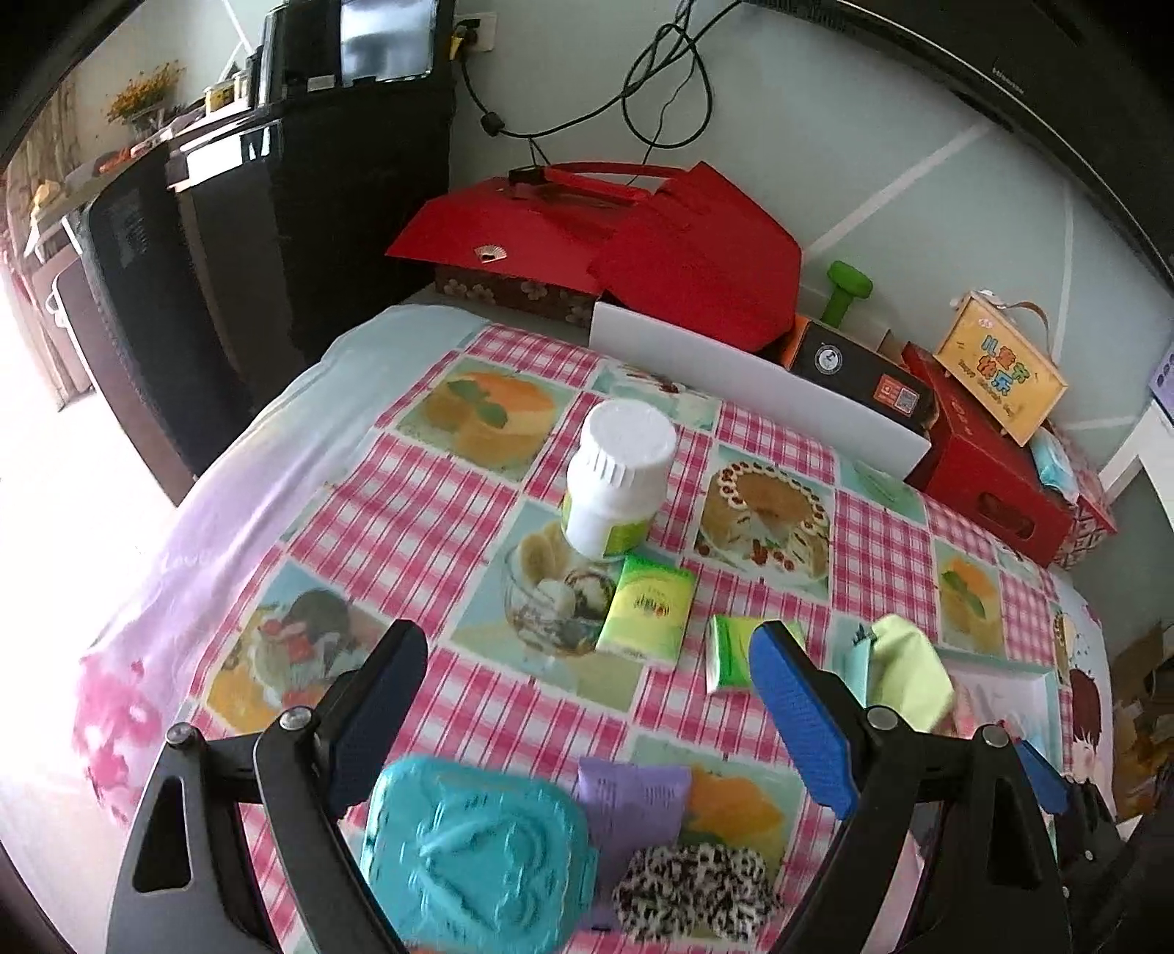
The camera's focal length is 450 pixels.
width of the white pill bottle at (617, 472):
56 mm
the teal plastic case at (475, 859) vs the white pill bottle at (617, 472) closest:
The teal plastic case
